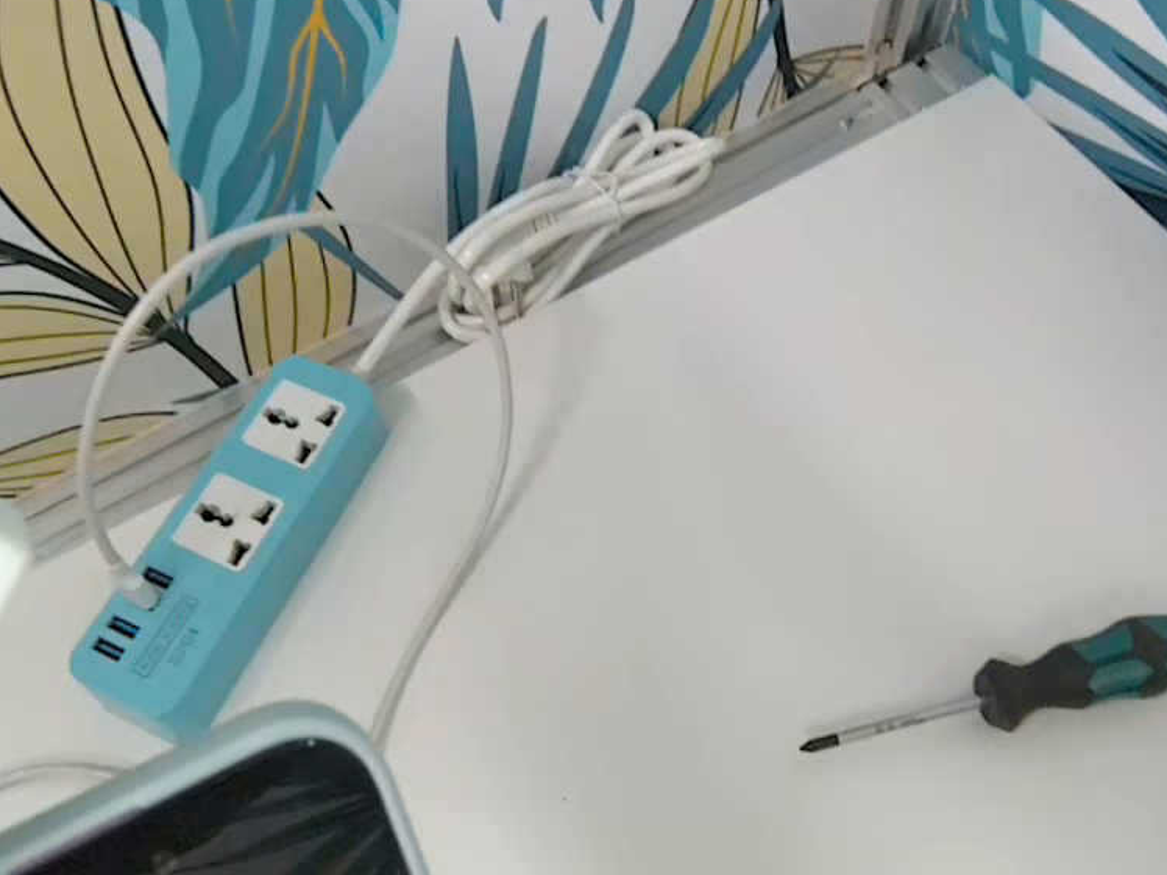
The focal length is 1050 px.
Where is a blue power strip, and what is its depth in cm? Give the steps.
Position in the image: (173, 637)
Opposite edges: (123, 715), (349, 376)
Apparent size = √((349 - 123)² + (715 - 376)²) = 407 px
Actual size ≈ 15.9 cm
Depth = focal length · actual size / apparent size = 1050 · 15.9 / 407 = 41.0 cm
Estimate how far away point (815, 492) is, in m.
0.474
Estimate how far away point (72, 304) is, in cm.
46.4
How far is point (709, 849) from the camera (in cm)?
40.2
